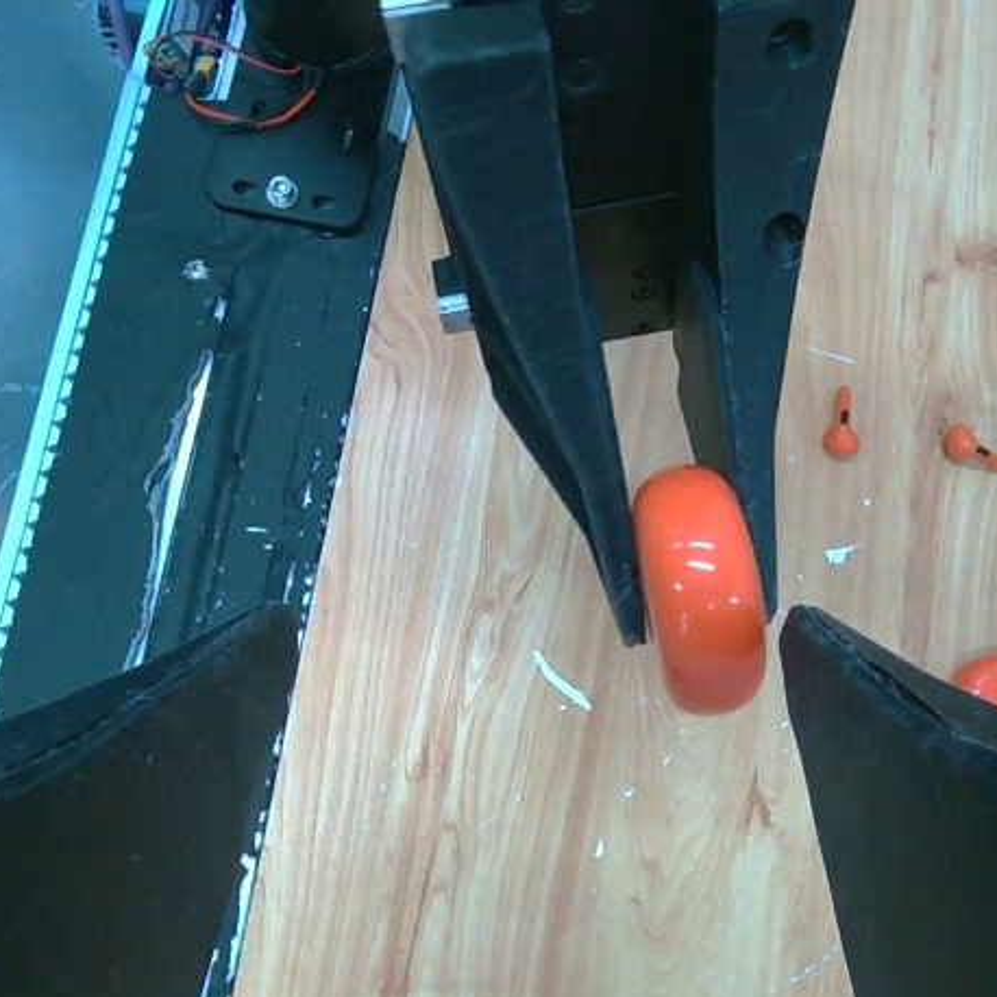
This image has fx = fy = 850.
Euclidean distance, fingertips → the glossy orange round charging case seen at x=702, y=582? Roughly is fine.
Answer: 32 millimetres
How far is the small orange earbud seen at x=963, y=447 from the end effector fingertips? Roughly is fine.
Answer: 303 millimetres
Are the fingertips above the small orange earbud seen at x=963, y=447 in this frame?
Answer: no
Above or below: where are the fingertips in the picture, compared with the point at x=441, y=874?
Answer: above
